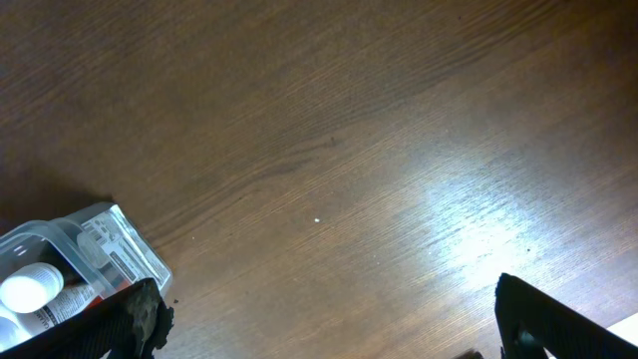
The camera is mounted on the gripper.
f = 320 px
- the white cap seen at [32, 285] depth along approach from the jaw tips: 0.097 m
- the white cap seen at [32, 285] side relative to gripper (left/right): Left
